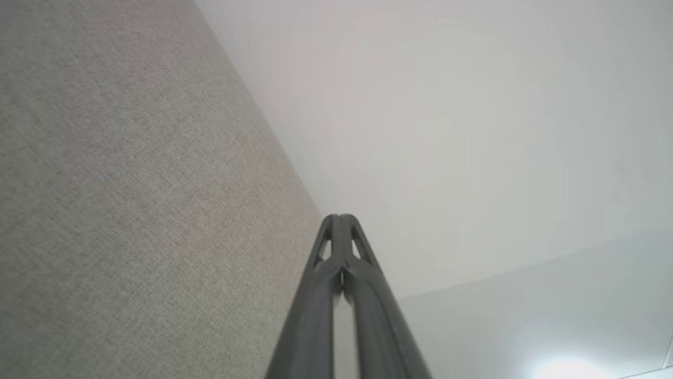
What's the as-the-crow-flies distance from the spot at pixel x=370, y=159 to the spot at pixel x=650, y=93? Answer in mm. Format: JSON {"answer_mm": 530}
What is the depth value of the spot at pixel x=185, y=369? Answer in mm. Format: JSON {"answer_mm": 185}
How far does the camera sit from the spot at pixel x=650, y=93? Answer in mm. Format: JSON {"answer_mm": 460}
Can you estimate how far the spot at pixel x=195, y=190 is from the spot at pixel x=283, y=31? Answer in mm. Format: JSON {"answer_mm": 411}
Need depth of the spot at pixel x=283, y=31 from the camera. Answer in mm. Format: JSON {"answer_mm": 516}
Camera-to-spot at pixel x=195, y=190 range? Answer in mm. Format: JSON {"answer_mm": 235}
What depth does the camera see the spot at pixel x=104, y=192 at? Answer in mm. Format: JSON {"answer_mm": 172}
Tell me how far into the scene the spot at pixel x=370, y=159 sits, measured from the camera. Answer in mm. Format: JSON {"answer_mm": 639}
